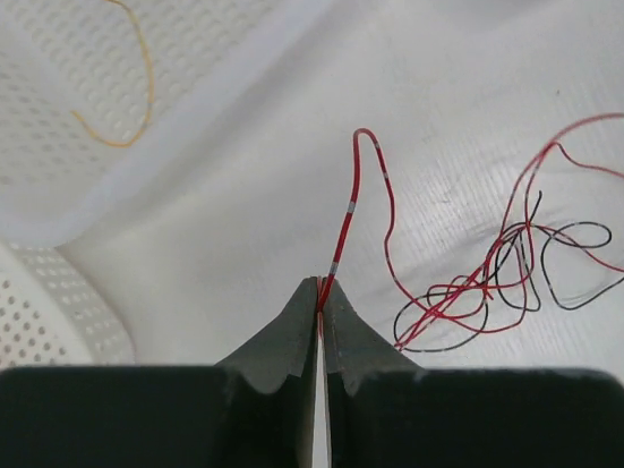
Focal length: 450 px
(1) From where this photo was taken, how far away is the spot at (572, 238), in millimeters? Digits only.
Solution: 276
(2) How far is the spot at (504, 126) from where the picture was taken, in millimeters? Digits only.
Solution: 280
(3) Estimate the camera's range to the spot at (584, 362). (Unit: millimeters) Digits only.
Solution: 279
